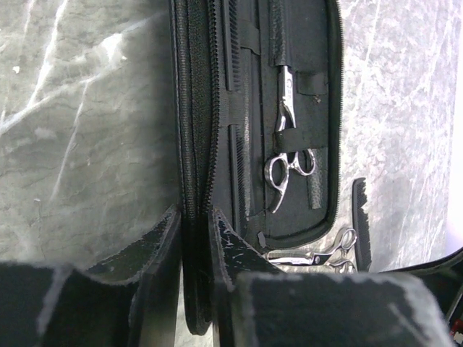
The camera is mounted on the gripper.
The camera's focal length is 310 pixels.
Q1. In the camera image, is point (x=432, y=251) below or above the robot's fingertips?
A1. Below.

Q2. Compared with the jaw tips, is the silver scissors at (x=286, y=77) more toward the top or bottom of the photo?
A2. Top.

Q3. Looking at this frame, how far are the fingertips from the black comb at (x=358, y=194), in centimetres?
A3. 27.1cm.

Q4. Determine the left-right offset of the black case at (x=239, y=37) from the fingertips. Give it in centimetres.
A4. 2.4cm to the right.

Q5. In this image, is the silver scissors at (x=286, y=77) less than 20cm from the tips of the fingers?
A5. Yes.

